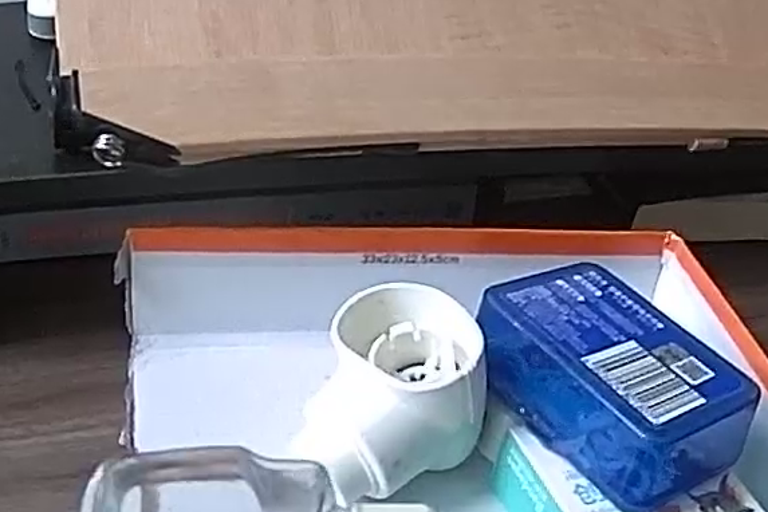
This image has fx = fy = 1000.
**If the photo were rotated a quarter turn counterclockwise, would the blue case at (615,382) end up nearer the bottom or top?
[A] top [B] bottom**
[A] top

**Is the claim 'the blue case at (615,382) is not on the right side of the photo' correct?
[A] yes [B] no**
[B] no

